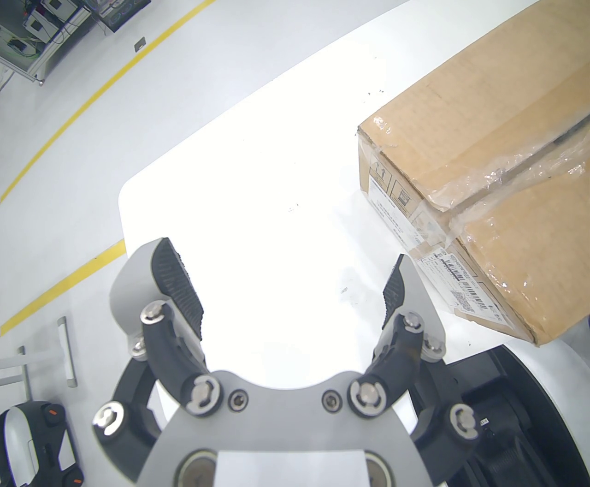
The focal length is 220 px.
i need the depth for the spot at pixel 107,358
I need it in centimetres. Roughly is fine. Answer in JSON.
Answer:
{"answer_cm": 125}
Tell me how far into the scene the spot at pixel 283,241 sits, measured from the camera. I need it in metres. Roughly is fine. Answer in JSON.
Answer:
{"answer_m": 0.40}
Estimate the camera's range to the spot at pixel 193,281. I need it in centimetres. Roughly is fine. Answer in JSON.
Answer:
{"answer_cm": 44}
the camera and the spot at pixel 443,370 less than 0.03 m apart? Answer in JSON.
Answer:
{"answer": false}
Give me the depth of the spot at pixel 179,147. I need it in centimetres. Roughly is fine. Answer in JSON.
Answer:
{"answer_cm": 50}
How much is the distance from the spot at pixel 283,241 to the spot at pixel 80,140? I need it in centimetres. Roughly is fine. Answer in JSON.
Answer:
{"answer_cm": 223}
